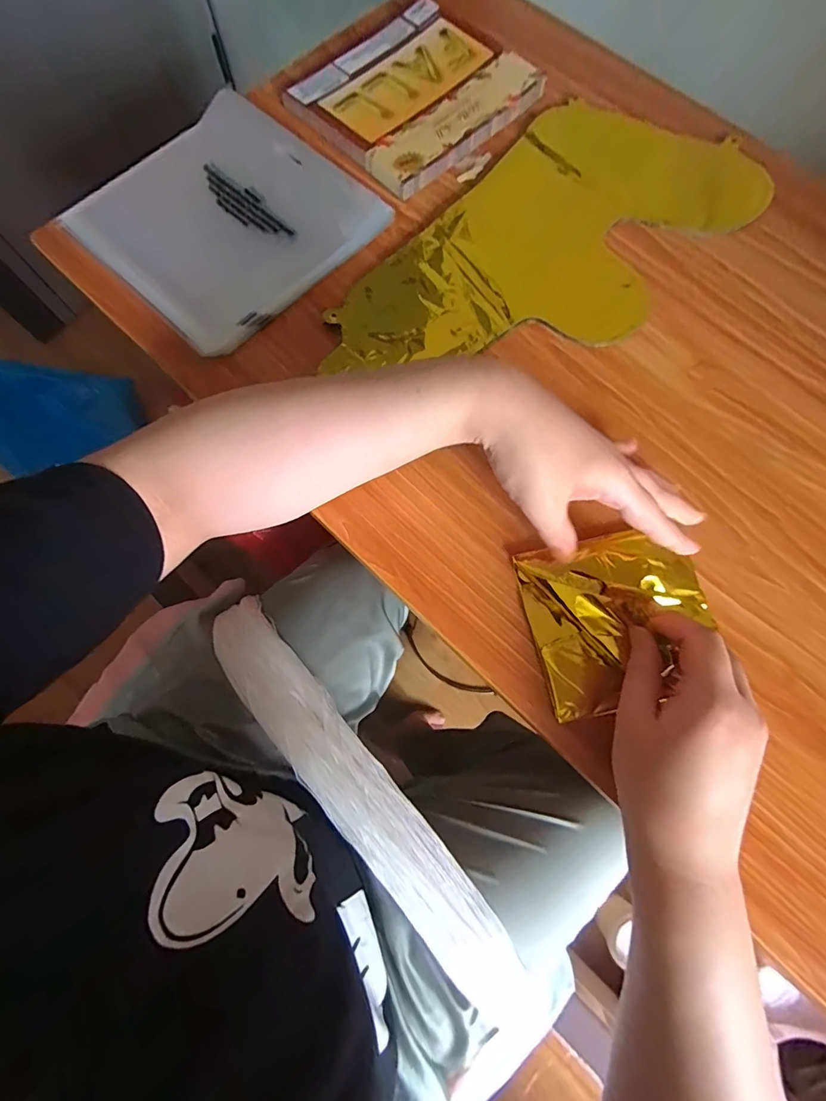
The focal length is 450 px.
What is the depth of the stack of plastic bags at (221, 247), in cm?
37.4
